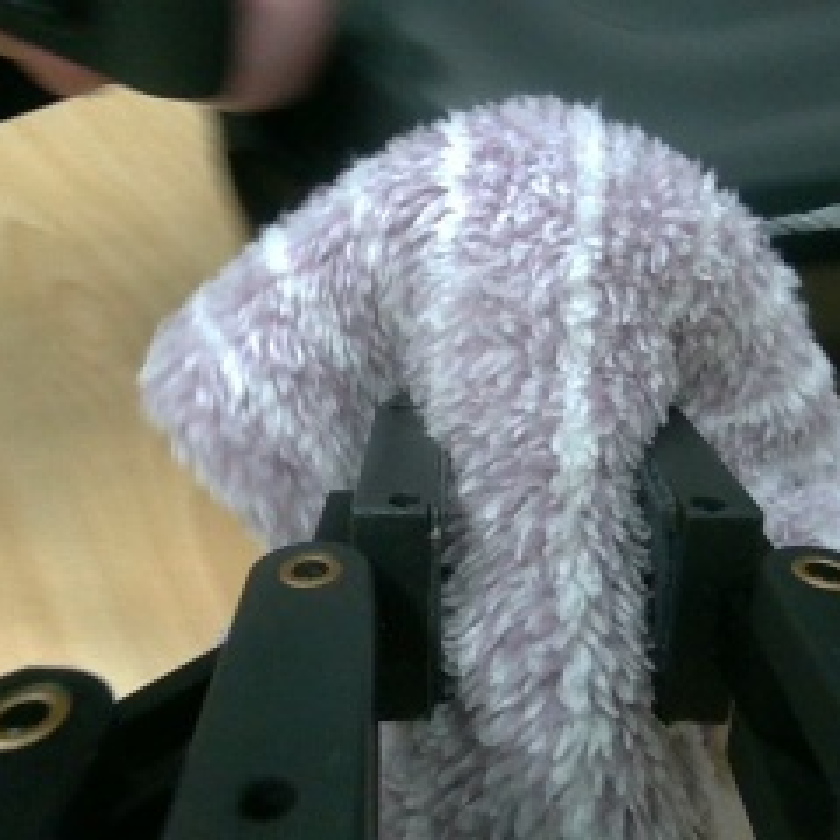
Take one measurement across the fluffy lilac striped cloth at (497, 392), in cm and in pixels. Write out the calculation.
Real size: about 8.3 cm
Endpoints: (368, 157), (705, 767)
Size in pixels = sqrt((705 - 368)^2 + (767 - 157)^2) = 697 px
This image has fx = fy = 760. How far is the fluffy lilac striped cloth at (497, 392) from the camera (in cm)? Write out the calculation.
Depth = focal length * real size / size in pixels = 760 * 8.3 / 697 = 9.1 cm
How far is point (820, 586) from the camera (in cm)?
6.7
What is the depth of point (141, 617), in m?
0.193
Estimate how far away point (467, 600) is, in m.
0.085
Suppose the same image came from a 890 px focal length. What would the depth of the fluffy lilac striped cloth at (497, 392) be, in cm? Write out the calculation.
Depth = focal length * real size / size in pixels = 890 * 8.3 / 697 = 10.6 cm
